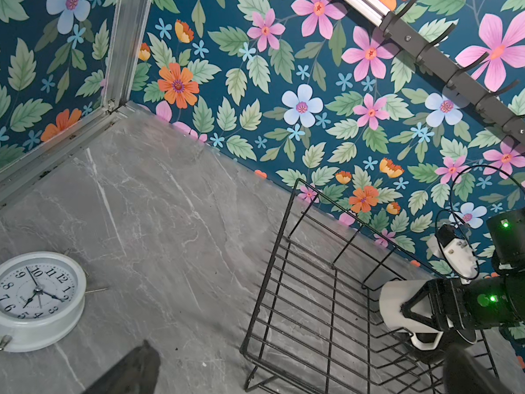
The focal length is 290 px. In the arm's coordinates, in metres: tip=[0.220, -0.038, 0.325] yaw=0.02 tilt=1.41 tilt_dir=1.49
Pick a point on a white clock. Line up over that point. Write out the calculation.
White clock: pixel (34, 288)
Going straight down, the gripper lands: below the picture
Error right in the picture ≈ -0.148 m
Error up in the picture ≈ 0.146 m
Picture right, in the arm's axes = (cos(yaw), sin(yaw)) = (cos(0.02), sin(0.02)) = (1.000, 0.020)
Picture up, in the arm's axes = (-sin(yaw), cos(yaw)) = (-0.020, 1.000)
Move = error right × picture right + error up × picture up = -0.148 × (1.000, 0.020) + 0.146 × (-0.020, 1.000) = (-0.151, 0.143) m
Target = tip + move = (0.220, -0.038) + (-0.151, 0.143) = (0.069, 0.105) m
Distance to move = √((-0.151)² + 0.143²) = 0.208 m
Lined up before moving (within 0.02 m)? 0.208 ≥ 0.02, so no
